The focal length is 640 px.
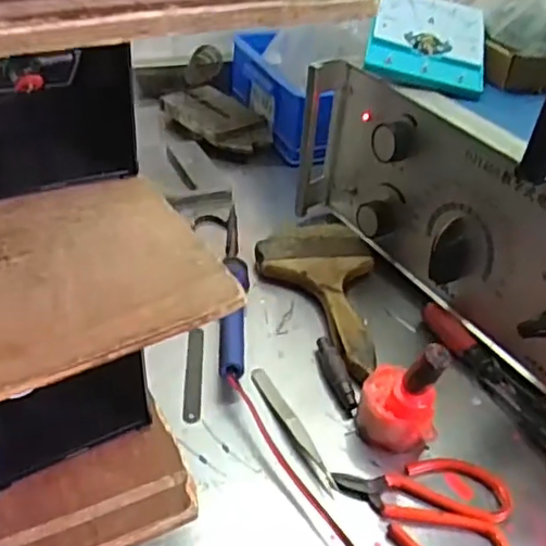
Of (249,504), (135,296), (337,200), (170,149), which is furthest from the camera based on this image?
(170,149)

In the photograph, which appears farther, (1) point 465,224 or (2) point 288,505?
(1) point 465,224

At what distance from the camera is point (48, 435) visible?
0.44m

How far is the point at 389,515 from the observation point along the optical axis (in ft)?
1.23

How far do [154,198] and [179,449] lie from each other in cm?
15.8

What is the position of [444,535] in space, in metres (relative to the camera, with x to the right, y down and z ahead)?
(0.100, 0.153, 0.365)

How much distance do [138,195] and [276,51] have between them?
471mm

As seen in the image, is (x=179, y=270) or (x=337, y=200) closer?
(x=179, y=270)

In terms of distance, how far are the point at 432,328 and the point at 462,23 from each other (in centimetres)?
26.8

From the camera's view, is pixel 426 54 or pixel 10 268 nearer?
pixel 10 268

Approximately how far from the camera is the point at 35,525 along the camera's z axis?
0.35 meters

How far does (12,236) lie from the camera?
0.33m

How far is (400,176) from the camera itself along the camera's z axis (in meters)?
0.55

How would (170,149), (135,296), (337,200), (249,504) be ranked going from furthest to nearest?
1. (170,149)
2. (337,200)
3. (249,504)
4. (135,296)

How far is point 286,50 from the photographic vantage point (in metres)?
0.74

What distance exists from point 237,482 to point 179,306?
15.4 cm

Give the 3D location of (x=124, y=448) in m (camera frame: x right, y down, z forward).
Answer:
(-0.092, 0.108, 0.393)

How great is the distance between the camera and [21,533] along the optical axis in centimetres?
34.4

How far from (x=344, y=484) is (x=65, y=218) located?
0.22 m

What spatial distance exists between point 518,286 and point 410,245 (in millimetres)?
114

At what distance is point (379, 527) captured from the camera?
1.209 feet

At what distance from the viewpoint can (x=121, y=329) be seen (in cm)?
27.5

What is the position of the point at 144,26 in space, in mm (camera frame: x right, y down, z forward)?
(-32, -62, 167)
